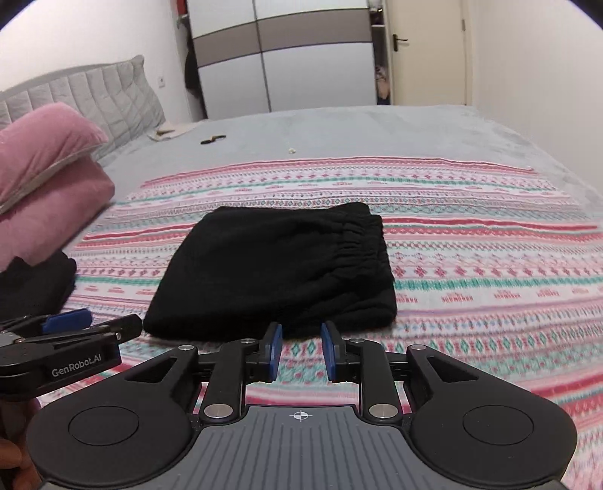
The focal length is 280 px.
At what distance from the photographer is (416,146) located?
28.08 inches

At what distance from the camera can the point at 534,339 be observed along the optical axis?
226mm

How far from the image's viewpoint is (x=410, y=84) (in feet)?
6.836

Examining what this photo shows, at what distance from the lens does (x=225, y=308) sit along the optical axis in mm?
266

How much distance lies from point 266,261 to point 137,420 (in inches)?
10.58

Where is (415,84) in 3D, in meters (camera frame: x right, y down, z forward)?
(1.010, -1.651, 2.077)

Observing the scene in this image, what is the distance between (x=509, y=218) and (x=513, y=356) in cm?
29.3

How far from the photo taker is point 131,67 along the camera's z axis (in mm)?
1203

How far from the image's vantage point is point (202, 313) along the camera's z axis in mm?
267

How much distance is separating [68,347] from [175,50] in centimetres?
259.3

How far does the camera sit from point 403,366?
87 millimetres

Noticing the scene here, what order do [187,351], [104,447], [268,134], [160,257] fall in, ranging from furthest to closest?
[268,134]
[160,257]
[187,351]
[104,447]

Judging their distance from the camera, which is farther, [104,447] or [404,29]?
[404,29]

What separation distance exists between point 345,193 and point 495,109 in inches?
89.23

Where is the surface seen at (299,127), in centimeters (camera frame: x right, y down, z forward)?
(-2.1, -53.0, 100.9)

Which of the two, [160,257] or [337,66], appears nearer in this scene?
[160,257]

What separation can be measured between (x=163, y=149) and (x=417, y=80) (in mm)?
2248

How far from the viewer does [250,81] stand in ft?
6.228

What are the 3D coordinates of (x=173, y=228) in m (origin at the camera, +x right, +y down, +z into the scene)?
(-0.251, -0.067, 0.499)

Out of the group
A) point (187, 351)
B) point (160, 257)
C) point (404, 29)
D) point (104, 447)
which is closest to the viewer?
point (104, 447)

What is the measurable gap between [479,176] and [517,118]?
172.1cm

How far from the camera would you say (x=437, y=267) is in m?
0.336
